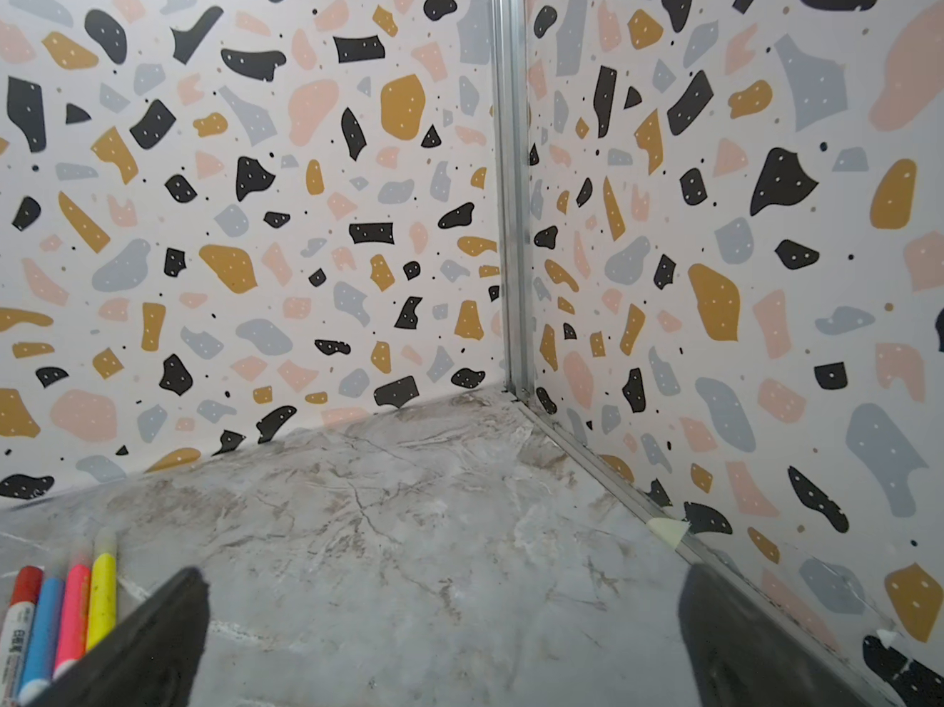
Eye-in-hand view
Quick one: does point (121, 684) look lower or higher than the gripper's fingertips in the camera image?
lower
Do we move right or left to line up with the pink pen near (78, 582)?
left
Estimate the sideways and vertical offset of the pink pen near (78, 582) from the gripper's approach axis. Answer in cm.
left: 26.5, down: 23.3
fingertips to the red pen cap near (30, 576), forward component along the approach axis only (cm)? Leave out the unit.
17.8
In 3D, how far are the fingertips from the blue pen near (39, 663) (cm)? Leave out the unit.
34.7
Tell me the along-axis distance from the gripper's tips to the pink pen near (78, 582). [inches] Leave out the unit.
6.8
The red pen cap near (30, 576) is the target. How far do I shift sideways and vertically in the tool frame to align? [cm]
left: 30.5, down: 23.5
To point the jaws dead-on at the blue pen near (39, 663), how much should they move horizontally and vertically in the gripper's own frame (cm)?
left: 24.4, down: 22.0
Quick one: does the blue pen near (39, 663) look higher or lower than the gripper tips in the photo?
lower
